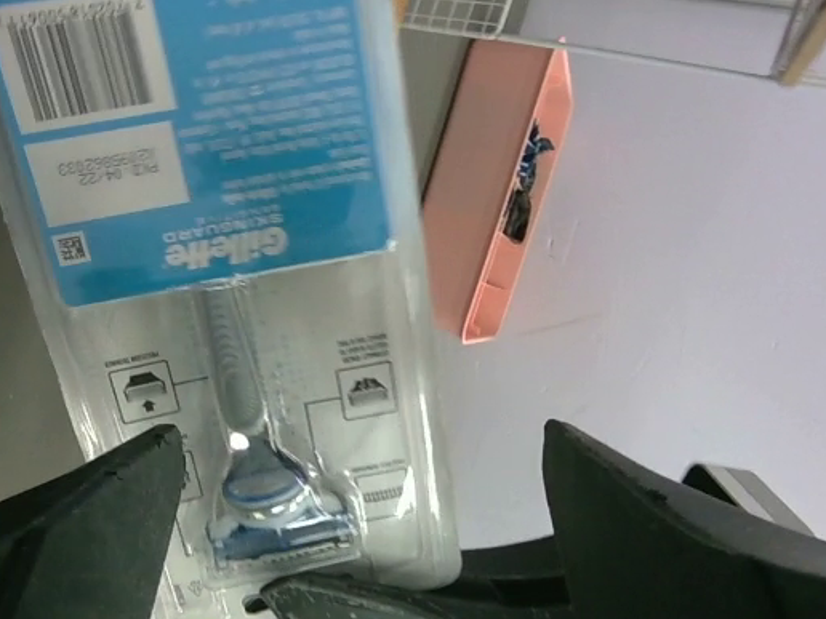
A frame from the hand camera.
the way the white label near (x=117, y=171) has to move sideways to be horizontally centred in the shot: right.
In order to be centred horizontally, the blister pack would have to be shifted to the right.
